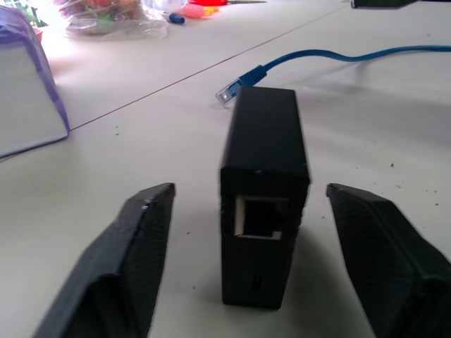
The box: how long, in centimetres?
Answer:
8.2
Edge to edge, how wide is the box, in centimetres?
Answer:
2.2
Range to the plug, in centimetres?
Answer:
20.3
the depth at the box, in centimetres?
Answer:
7.2
